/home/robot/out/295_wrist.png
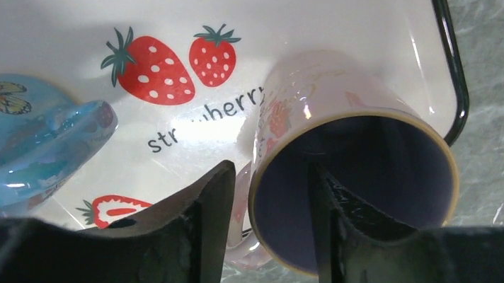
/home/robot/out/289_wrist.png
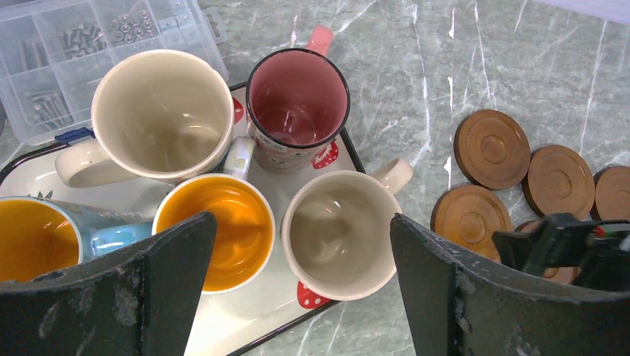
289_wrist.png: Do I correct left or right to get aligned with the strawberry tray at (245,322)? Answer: left
